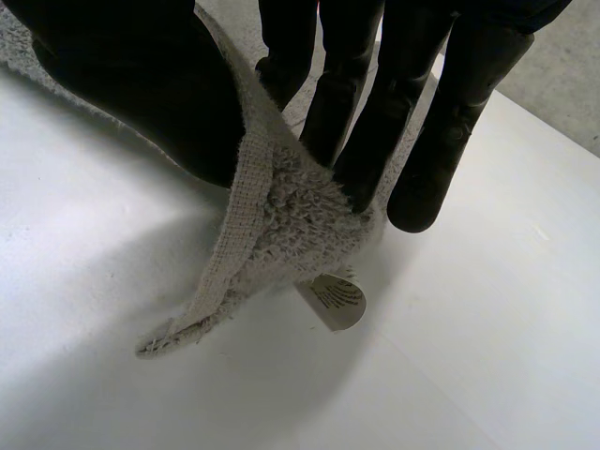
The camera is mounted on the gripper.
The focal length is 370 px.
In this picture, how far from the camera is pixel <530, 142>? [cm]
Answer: 42.9
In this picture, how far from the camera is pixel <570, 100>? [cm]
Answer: 51.1
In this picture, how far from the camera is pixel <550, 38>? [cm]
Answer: 50.0
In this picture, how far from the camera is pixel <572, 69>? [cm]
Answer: 49.8
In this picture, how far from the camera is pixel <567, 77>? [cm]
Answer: 50.4
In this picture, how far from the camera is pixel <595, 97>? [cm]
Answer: 49.4
